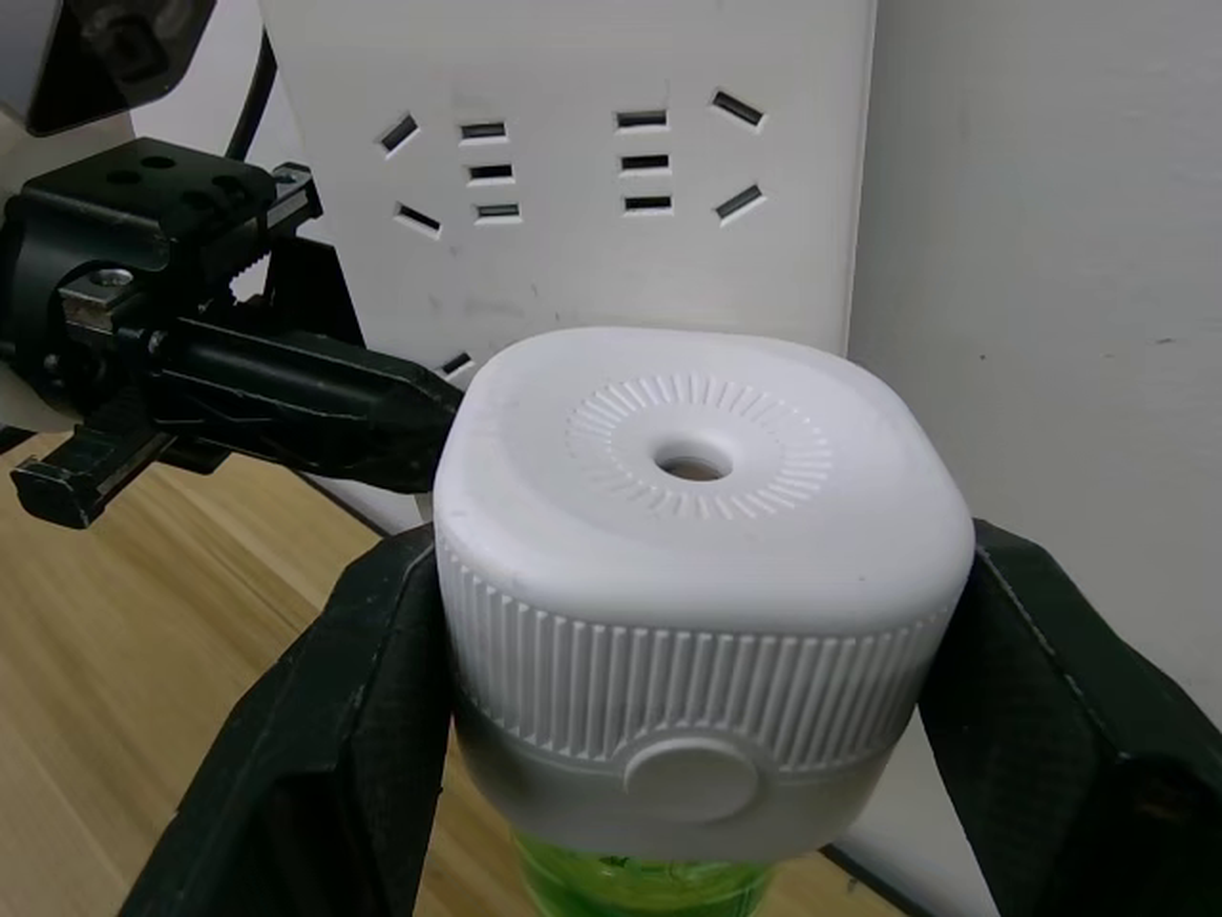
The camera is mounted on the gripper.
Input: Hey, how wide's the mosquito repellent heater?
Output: 2.0 in
